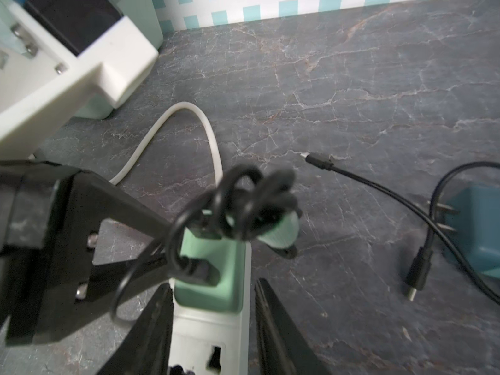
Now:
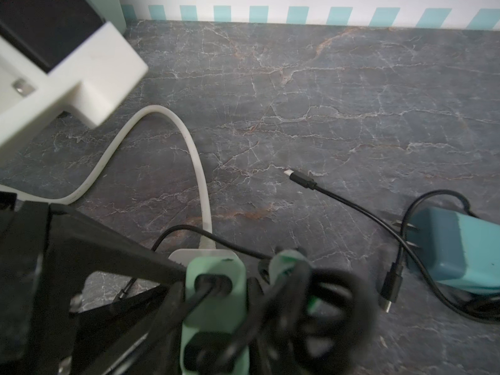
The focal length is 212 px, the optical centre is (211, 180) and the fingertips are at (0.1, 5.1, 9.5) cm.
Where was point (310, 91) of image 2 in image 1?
[337, 76]
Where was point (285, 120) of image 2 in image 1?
[307, 107]
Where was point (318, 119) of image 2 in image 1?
[344, 103]
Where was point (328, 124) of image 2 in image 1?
[356, 107]
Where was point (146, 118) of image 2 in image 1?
[175, 114]
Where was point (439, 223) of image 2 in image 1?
[481, 201]
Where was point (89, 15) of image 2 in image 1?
[109, 10]
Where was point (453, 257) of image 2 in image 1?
[497, 240]
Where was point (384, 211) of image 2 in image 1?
[417, 194]
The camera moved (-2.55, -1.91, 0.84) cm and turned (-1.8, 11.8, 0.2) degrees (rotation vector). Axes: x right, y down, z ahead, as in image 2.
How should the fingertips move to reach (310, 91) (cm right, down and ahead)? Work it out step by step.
In image 1: (337, 76)
Lens distortion: small
Without the rotation = (337, 76) rotated by (1.8, -11.8, -0.2) degrees = (285, 77)
Shift in x = 285 - 310 = -25 px
Pixels from centre = 285 - 211 = 74 px
Depth = (focal length · move right - pixels from centre · move ahead) / shift = (212 · (-2.55) - 74 · 0.84) / (-25) = (-540.6 - 62.16) / (-25) = -602.76 / (-25) = 24.1 cm
Right of the camera ≈ 11.3 cm
Down from the camera ≈ -9.4 cm
Offset = (right, down, depth) - fingertips = (11.3, -9.4, 24.1) - (0.1, 5.1, 9.5) = (11.2, -14.5, 14.6) cm
If I closed now, would that point be between the fingertips? no
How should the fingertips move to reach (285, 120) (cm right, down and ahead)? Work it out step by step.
In image 1: (307, 107)
Lens distortion: small
Without the rotation = (307, 107) rotated by (1.8, -11.8, -0.2) degrees = (259, 104)
Shift in x = 259 - 285 = -26 px
Pixels from centre = 259 - 211 = 48 px
Depth = (focal length · move right - pixels from centre · move ahead) / shift = (212 · (-2.55) - 48 · 0.84) / (-26) = (-540.6 - 40.32) / (-26) = -580.92 / (-26) = 22.3 cm
Right of the camera ≈ 7.8 cm
Down from the camera ≈ -5.8 cm
Offset = (right, down, depth) - fingertips = (7.8, -5.8, 22.3) - (0.1, 5.1, 9.5) = (7.7, -10.9, 12.8) cm
If I closed now, would that point be between the fingertips? no
